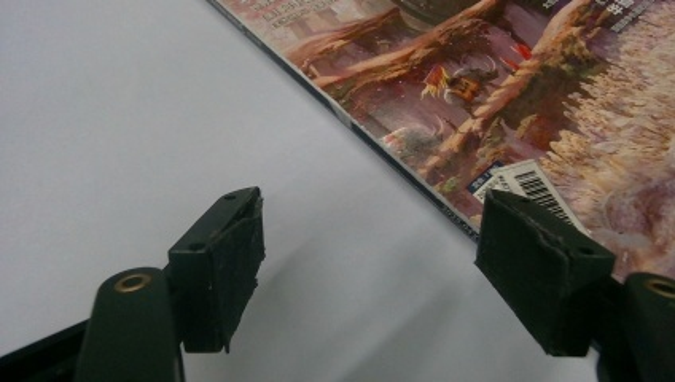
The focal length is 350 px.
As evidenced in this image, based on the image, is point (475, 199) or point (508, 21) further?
point (508, 21)

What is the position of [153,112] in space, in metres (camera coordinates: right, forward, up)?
(-0.078, 0.146, 0.034)

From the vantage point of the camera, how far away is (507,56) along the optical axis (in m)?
0.160

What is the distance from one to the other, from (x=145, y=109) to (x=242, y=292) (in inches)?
4.19

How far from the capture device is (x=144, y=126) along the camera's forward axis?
0.466 ft

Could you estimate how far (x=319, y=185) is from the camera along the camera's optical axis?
130mm

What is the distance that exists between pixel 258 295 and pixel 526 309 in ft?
0.244

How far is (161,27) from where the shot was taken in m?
0.175

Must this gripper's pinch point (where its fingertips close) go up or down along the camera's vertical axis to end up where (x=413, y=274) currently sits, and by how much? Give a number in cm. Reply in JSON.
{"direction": "down", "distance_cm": 2.0}

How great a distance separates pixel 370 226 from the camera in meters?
0.121

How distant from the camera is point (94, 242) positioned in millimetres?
116

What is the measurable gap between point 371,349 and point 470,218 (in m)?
0.053

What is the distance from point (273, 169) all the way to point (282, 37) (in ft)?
0.233

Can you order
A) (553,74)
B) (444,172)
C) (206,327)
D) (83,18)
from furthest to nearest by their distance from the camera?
(83,18)
(553,74)
(444,172)
(206,327)

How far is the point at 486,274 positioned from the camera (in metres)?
0.104

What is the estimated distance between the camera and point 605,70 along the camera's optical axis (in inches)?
6.14

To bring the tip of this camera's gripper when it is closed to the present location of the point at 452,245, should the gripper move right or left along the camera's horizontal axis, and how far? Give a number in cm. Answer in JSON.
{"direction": "right", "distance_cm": 3.0}

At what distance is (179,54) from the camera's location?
165mm

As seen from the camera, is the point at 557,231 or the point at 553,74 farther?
the point at 553,74

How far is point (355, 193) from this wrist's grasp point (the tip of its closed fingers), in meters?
0.017

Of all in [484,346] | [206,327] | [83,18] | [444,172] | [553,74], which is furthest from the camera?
[83,18]

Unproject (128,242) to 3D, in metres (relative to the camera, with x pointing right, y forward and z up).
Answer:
(-0.071, 0.116, -0.017)

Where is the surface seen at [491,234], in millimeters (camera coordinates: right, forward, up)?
(40, 89, -11)

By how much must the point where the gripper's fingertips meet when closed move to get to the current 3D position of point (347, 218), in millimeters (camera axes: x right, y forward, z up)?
(-6, 9, -2)

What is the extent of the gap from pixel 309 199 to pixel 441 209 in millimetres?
48

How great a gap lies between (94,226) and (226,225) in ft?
0.242

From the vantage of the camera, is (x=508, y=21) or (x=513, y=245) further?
(x=508, y=21)
